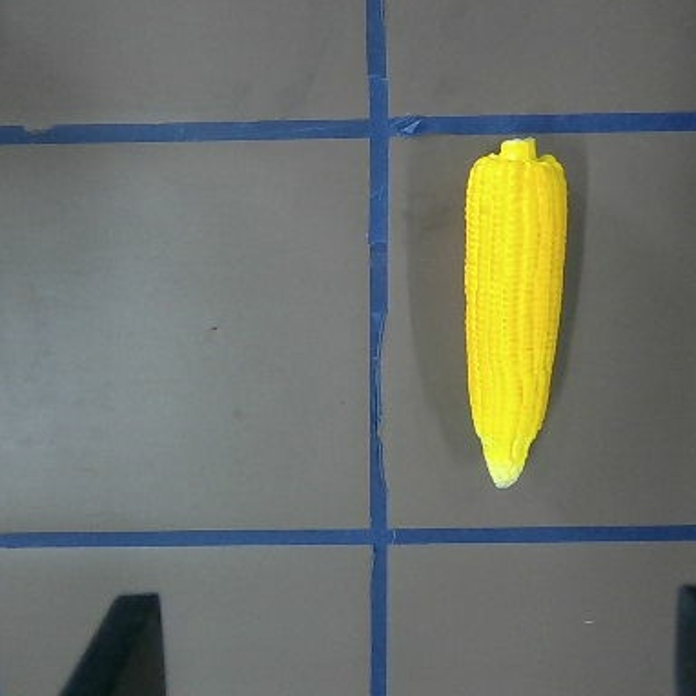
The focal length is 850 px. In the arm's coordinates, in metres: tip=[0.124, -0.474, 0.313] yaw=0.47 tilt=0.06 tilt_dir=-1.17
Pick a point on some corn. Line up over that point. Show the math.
Corn: pixel (518, 312)
Where the gripper would land: (379, 318)
Gap right in the picture ~ 0.069 m
Gap up in the picture ~ 0.010 m
Picture right, in the arm's axes = (cos(yaw), sin(yaw)) = (cos(0.47), sin(0.47)) = (0.892, 0.453)
Picture up, in the arm's axes = (-sin(yaw), cos(yaw)) = (-0.453, 0.892)
Move = gap right * picture right + gap up * picture up = 0.069 * (0.892, 0.453) + 0.010 * (-0.453, 0.892) = (0.057, 0.040) m
Target = tip + move = (0.124, -0.474) + (0.057, 0.040) = (0.181, -0.434) m
Length of the move = sqrt(0.057**2 + 0.040**2) = 0.070 m
Lined up already (within 0.02 m)? 0.070 >= 0.02, so no
